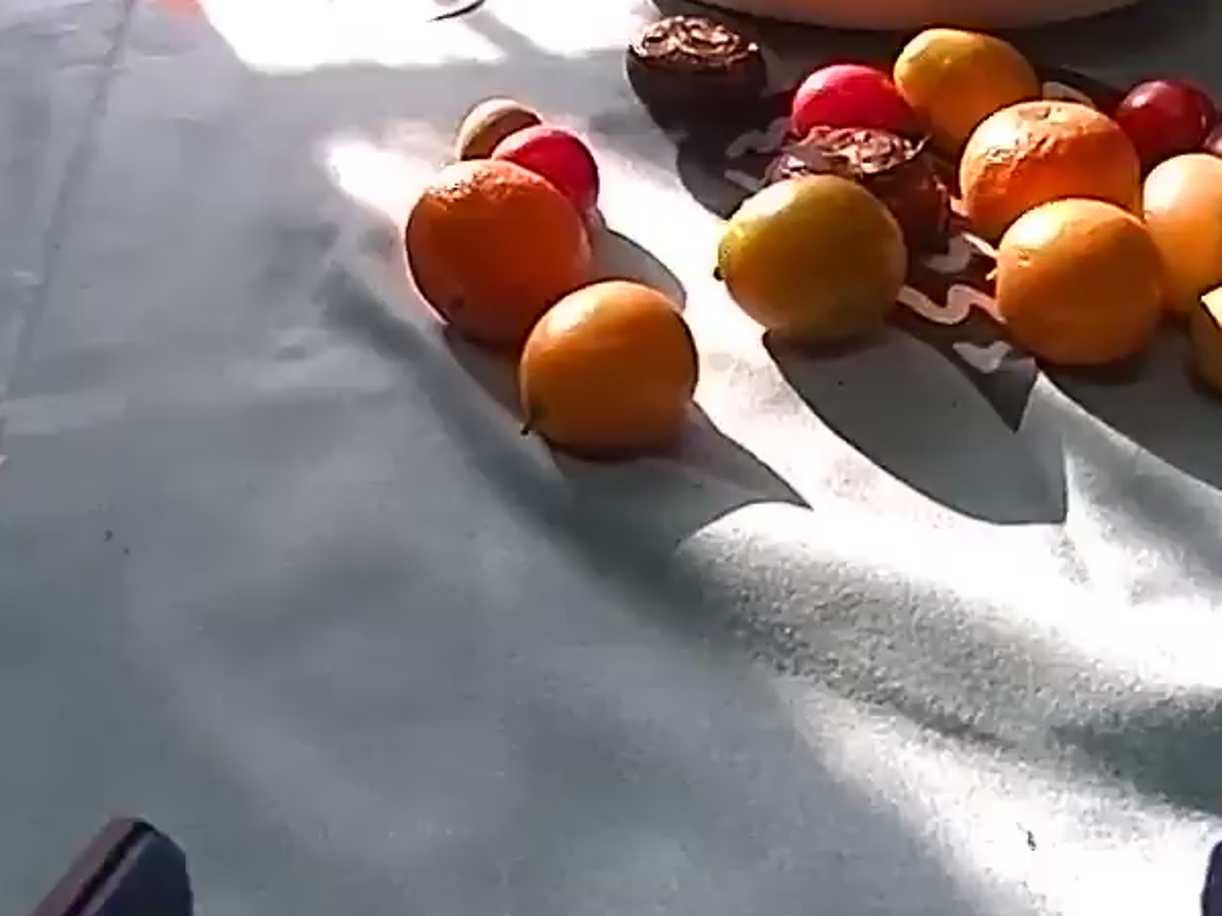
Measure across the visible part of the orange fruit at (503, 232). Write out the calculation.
Physical span ≈ 3.9 cm
Opposite edges: (431, 303), (552, 186)
Span in the image = sqrt((552 - 431)^2 + (303 - 186)^2) = 168 px
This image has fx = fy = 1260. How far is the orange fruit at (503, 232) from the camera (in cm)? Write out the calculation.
Distance = focal length * physical span / span in the image = 1260 * 3.9 / 168 = 29.2 cm
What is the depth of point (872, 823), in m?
0.195
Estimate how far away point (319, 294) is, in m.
0.319
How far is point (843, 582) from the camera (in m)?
0.225
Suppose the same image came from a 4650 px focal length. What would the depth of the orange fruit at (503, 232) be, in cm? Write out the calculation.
Distance = focal length * physical span / span in the image = 4650 * 3.9 / 168 = 107.9 cm
